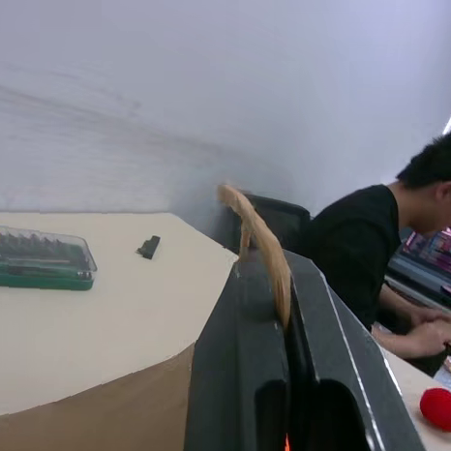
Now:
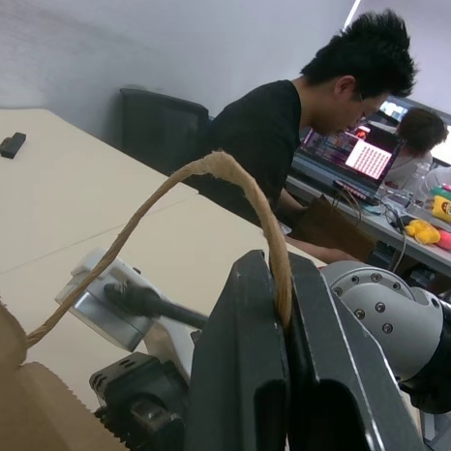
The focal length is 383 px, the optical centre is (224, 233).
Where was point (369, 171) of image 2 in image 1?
out of view
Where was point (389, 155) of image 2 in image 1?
out of view
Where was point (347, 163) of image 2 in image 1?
out of view
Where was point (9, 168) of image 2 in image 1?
[148, 268]
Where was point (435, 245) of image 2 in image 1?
out of view
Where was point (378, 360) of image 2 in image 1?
on the gripper
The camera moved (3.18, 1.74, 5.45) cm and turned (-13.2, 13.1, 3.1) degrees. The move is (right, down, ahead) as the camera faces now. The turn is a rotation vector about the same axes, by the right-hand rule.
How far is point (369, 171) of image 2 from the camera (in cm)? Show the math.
Same point in image 1: out of view, so can't triangulate
Depth ≈ 112.4 cm
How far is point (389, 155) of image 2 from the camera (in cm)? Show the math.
Same point in image 1: out of view, so can't triangulate
Depth ≈ 109.8 cm
